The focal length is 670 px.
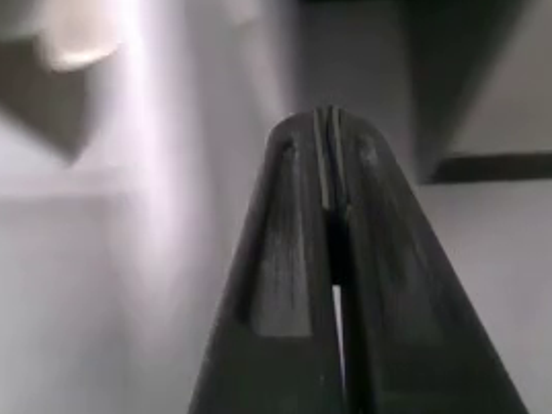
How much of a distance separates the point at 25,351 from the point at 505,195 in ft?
2.575

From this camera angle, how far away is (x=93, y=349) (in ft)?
3.448

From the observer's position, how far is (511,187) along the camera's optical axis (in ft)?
3.336

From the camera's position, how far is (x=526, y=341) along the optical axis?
0.991 m

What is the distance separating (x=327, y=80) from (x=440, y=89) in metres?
0.304

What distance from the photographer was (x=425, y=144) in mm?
960

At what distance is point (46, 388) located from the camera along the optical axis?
41.40 inches

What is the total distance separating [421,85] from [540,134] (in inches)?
9.04

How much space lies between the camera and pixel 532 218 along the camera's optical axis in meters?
1.009

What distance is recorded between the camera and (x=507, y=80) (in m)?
0.612

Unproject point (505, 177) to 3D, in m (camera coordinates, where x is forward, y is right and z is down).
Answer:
(1.003, 0.347, -0.046)

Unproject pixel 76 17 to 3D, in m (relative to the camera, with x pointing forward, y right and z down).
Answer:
(0.631, -0.191, -0.183)

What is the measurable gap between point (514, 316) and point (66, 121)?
698 mm

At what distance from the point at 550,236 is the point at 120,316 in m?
0.670

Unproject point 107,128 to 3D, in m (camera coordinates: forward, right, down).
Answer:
(0.895, -0.226, -0.107)

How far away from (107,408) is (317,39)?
0.674 meters

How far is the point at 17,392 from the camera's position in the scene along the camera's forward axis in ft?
3.464

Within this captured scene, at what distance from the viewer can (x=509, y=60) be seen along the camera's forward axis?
567 millimetres
